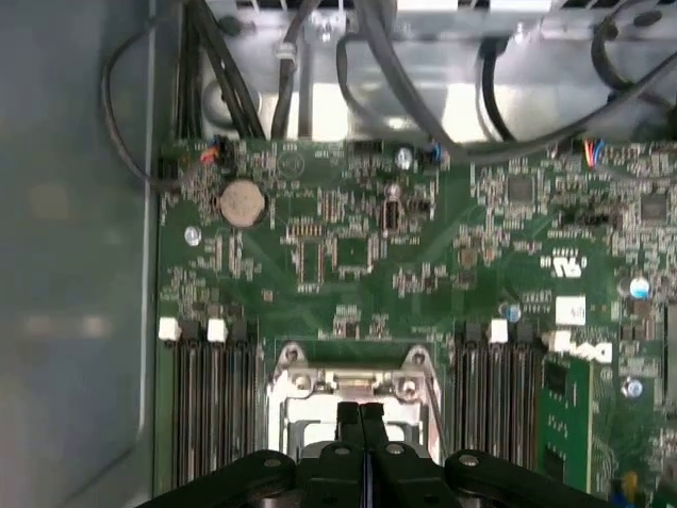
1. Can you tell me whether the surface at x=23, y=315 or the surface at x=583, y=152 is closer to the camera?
The surface at x=23, y=315 is in front.
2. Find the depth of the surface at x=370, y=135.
Somewhere near 20.2 centimetres.
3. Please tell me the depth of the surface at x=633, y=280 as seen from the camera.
Around 18.3 centimetres.
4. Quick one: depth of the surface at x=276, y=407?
Depth: 18.5 centimetres.
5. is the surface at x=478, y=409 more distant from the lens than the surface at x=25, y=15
yes
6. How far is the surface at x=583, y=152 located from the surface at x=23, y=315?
Roughly 20.4 centimetres.
